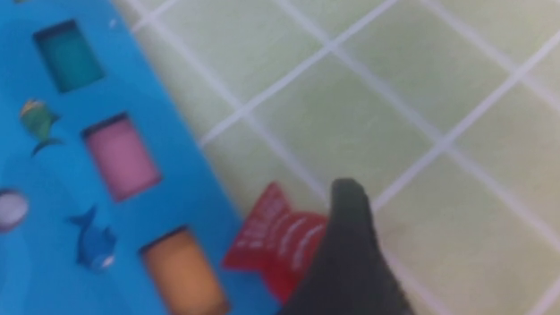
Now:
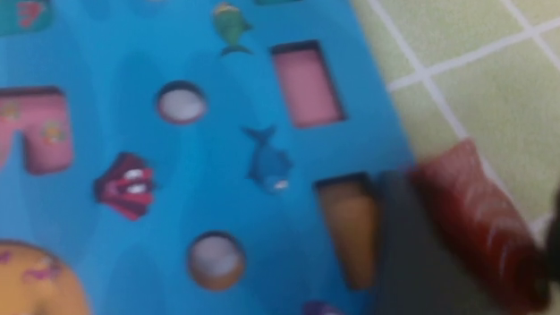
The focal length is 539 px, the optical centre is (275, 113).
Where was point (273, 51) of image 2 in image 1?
[85, 134]
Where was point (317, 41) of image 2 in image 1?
[125, 113]
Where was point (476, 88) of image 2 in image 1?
[290, 112]
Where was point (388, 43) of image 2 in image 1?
[202, 92]
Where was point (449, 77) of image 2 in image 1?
[264, 109]
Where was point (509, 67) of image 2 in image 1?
[317, 84]
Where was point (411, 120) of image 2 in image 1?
[235, 160]
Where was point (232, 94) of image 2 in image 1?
[50, 189]
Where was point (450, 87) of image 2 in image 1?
[266, 118]
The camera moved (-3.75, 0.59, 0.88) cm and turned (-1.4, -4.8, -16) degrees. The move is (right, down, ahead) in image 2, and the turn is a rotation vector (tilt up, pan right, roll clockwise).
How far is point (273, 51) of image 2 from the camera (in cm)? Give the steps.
Same point in image 1: (85, 134)
Lens distortion: small
With the camera's turn undone = (85, 134) rotated by (1.4, 4.8, 16) degrees = (137, 75)
Parallax in x = 137 - 273 = -136 px
Pixels from centre = 137 - 275 = -138 px
Depth = (focal length · move right - pixels from centre · move ahead) / parallax = (539 · (-3.75) - (-138) · 0.88) / (-136) = (-2021.25 - (-121.44)) / (-136) = -1899.81 / (-136) = 14.0 cm
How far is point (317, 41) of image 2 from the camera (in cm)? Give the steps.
Same point in image 1: (125, 113)
Lens distortion: small
With the camera's turn undone = (125, 113) rotated by (1.4, 4.8, 16) degrees = (179, 66)
Parallax in x = 179 - 317 = -138 px
Pixels from centre = 179 - 275 = -96 px
Depth = (focal length · move right - pixels from centre · move ahead) / parallax = (539 · (-3.75) - (-96) · 0.88) / (-138) = (-2021.25 - (-84.48)) / (-138) = -1936.77 / (-138) = 14.0 cm
